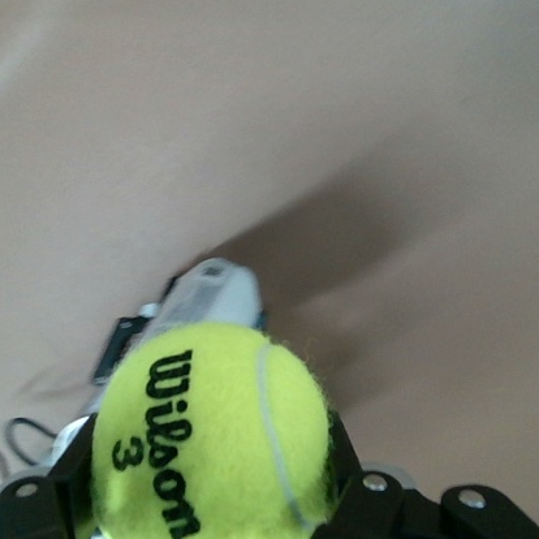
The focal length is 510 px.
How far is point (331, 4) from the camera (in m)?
0.338
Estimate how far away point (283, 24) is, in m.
0.351
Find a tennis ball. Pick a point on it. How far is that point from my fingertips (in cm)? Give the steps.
Where the fingertips would meet: pixel (214, 431), depth ≈ 16.4 cm
Tennis ball: pixel (211, 447), depth ≈ 11.1 cm
Ahead = object depth - fingertip depth = 11.1 - 16.4 = -5.3 cm
Right of the fingertips ≈ 0.3 cm
Down from the fingertips ≈ -1.6 cm
Straight-line distance = √(ahead² + right² + down²) = √((-5.3)² + 0.3² + (-1.6)²) = 5.5 cm
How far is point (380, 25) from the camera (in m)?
0.336
